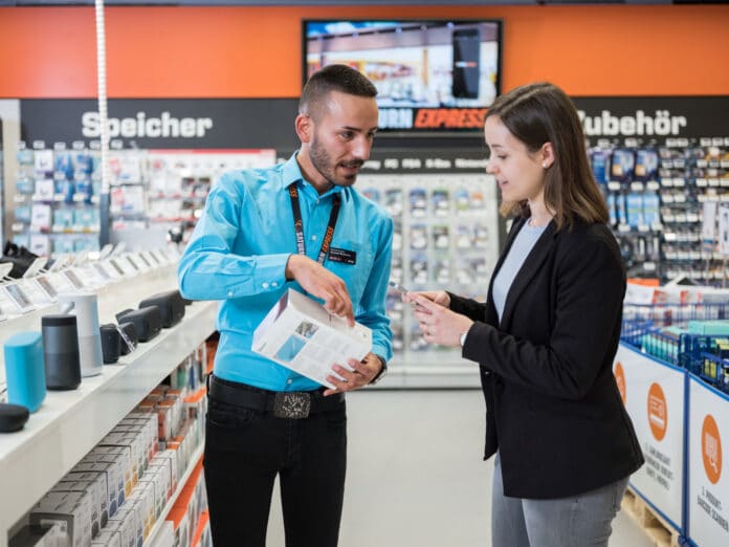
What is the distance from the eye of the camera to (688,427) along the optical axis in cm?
368

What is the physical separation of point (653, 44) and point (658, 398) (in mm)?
6196

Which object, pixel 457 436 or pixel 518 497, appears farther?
pixel 457 436

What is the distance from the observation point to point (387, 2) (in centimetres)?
882

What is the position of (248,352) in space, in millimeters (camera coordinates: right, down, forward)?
(-312, 213, 2092)

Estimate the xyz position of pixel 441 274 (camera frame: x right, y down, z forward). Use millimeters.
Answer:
(803, 5, 8086)

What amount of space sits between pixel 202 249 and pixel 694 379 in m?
2.62

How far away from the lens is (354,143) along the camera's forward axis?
204 centimetres

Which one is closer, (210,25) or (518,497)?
(518,497)

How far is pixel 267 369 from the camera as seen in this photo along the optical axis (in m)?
2.08

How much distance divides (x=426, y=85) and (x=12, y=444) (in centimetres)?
763

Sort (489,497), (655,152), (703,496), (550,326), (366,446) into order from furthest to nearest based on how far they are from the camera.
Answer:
(655,152) → (366,446) → (489,497) → (703,496) → (550,326)

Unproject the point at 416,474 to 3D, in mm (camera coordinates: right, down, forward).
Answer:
(349, 1351, 5219)

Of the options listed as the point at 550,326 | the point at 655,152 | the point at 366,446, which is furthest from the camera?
the point at 655,152

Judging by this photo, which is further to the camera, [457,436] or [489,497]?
[457,436]

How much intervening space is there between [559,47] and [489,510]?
6110 mm

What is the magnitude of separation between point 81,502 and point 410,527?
2612 millimetres

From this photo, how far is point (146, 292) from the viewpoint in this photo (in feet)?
13.8

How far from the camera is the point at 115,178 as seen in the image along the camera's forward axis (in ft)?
27.2

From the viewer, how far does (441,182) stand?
26.8 feet

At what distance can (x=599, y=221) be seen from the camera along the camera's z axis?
6.11 feet

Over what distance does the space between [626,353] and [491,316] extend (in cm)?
268

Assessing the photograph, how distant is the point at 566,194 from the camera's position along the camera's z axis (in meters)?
1.86
